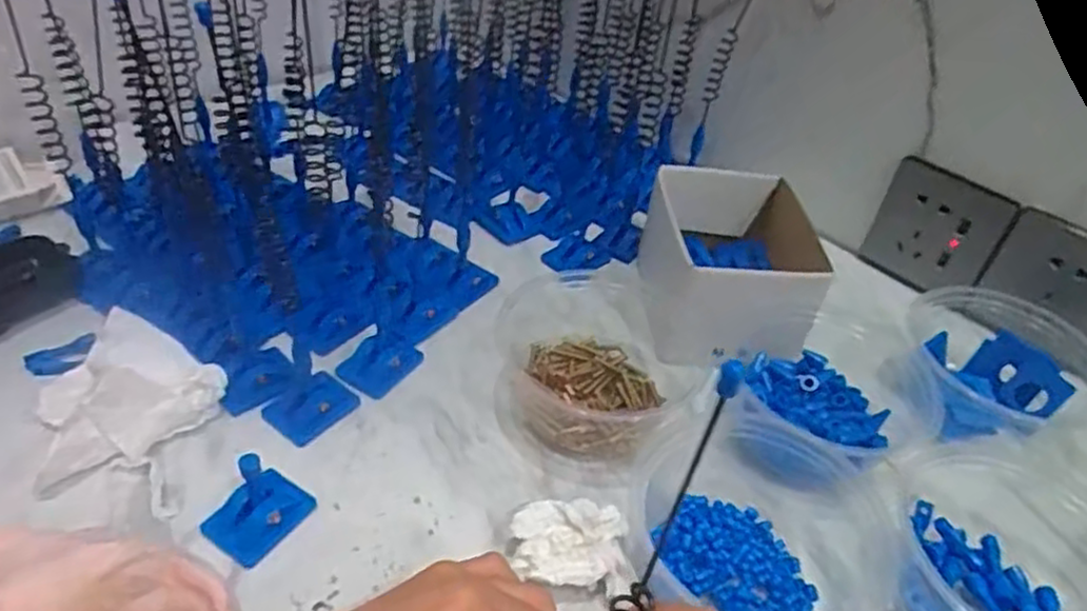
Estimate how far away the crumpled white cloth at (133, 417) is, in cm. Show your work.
Opposite edges: (121, 308), (43, 499)
Actual size ~ 10.8 cm
Size in the image = sqrt((121 - 43)**2 + (499 - 308)**2) = 206 px
Focal length ~ 740 px
Depth = focal length * actual size / size in the image = 740 * 10.8 / 206 = 38.8 cm
